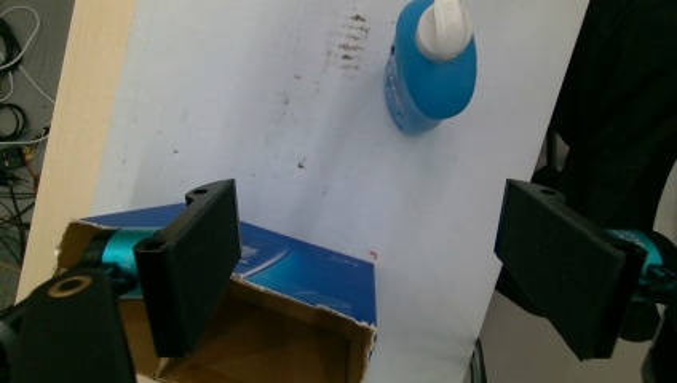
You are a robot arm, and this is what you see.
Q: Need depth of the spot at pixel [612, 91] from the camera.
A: 40.7 centimetres.
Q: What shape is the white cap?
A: The white cap is rounded, roughly like a short cylinder.
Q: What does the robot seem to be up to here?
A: Possibly putting an item into a box
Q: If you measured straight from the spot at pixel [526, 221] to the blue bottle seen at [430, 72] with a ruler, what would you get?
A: 16.4 centimetres.
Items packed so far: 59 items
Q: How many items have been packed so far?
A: So far, 59 items have been packed.
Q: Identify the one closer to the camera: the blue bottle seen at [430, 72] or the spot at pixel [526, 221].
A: The spot at pixel [526, 221].
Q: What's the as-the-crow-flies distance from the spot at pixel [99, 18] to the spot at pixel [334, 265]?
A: 42.5 centimetres.
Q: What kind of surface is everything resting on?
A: Things are resting on a white, slightly marked tabletop with a light wood-coloured strip along one side.
